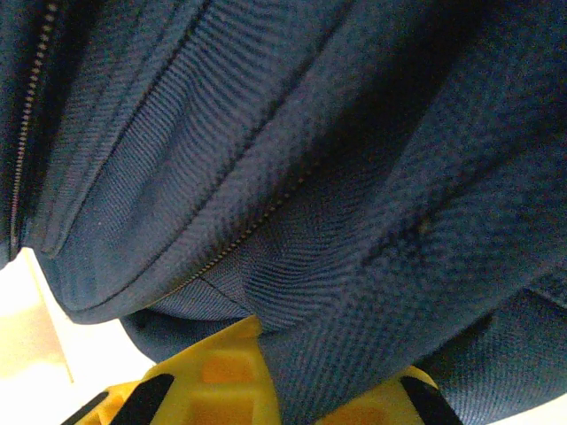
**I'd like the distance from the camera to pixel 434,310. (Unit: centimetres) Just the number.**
4.8

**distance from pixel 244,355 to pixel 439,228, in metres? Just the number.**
0.047

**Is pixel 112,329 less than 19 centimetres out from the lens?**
nope

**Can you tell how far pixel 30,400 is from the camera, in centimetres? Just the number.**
60.7

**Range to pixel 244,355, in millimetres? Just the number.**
71

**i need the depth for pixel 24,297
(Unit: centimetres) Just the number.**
63.9

